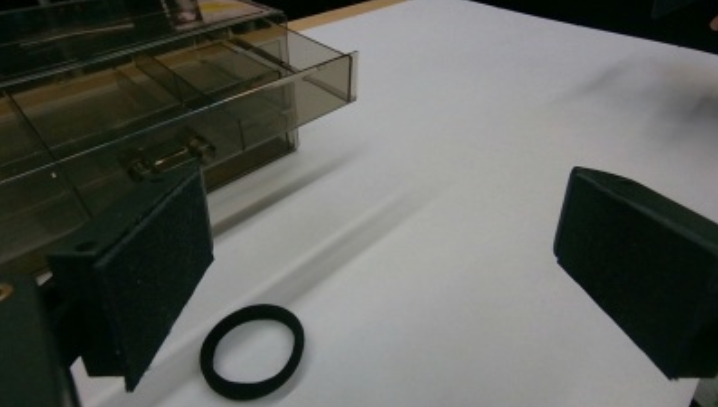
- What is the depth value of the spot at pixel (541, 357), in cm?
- 18.5 cm.
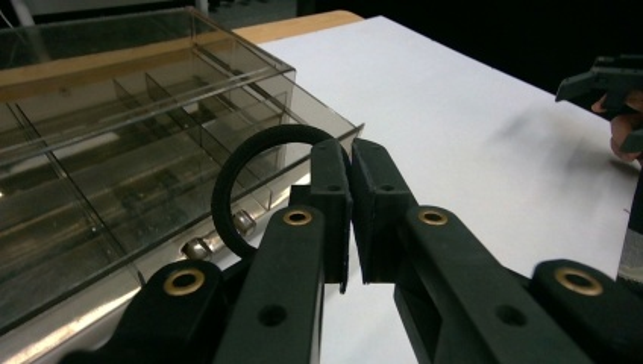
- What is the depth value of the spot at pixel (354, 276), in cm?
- 24.5 cm.
